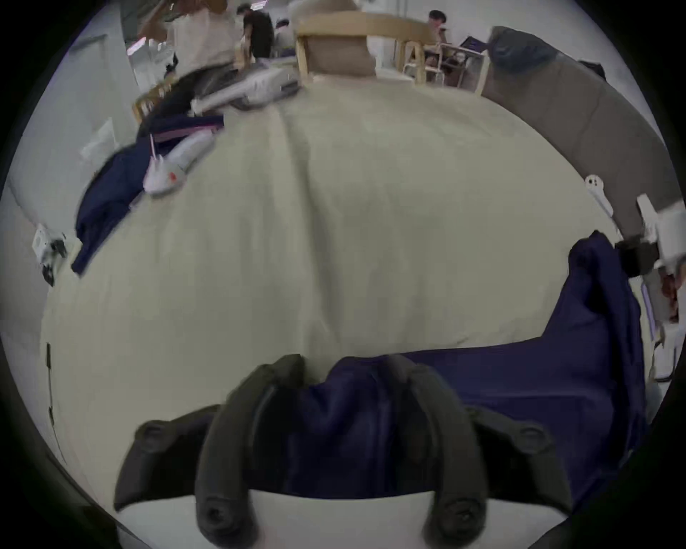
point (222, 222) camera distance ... 15.1cm.
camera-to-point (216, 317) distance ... 11.8cm.
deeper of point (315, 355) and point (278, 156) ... Point (278, 156).
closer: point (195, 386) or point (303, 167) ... Point (195, 386).
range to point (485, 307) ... 11.9cm.
